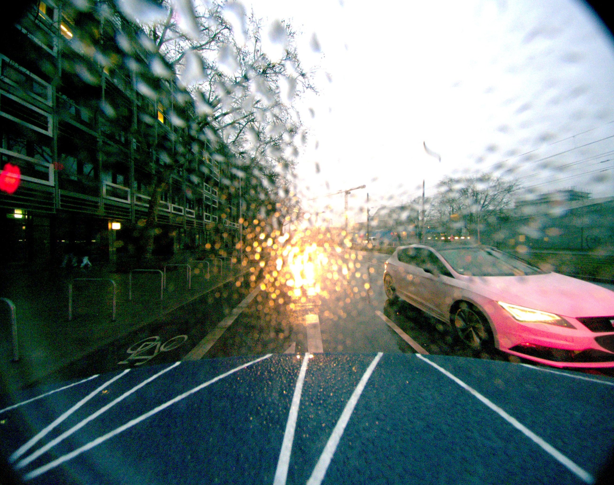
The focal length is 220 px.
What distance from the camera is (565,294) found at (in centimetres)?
283

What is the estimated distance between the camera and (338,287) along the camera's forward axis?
7.74 metres

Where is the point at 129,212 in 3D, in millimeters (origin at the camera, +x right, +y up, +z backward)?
(-13168, 2408, -15920)

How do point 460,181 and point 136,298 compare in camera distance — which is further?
point 460,181

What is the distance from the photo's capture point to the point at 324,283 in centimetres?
865

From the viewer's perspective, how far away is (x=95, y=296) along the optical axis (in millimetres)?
6777

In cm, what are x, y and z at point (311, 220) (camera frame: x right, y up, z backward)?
(86, 718, -6223)

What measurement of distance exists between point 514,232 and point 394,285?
54.7 metres

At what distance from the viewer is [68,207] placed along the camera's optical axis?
38.2 ft

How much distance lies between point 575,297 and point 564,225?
4920 centimetres

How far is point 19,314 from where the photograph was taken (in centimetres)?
512

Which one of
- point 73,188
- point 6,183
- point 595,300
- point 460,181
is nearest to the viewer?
point 595,300

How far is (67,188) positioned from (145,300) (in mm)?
12092

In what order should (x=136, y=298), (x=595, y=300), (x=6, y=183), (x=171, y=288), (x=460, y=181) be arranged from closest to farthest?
1. (x=595, y=300)
2. (x=136, y=298)
3. (x=171, y=288)
4. (x=6, y=183)
5. (x=460, y=181)

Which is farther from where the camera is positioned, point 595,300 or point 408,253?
point 408,253

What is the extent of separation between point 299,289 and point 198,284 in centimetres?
444

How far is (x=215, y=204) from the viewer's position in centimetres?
3224

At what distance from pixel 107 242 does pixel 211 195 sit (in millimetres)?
16573

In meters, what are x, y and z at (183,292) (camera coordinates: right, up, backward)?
(-4.38, -1.66, -7.60)

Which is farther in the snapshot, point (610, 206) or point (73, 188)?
point (610, 206)

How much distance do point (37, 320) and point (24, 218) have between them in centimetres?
1598

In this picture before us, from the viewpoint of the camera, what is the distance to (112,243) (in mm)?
16130

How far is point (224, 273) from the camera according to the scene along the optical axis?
1194cm
